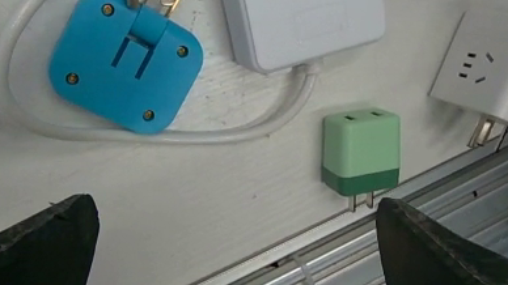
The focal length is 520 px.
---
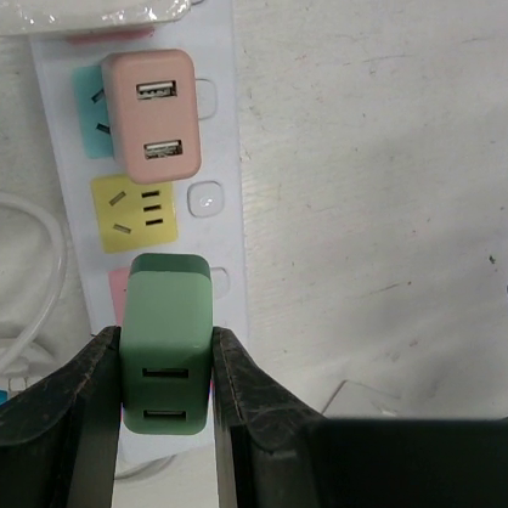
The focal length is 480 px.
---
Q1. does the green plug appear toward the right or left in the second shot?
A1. left

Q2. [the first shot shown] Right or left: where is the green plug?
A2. right

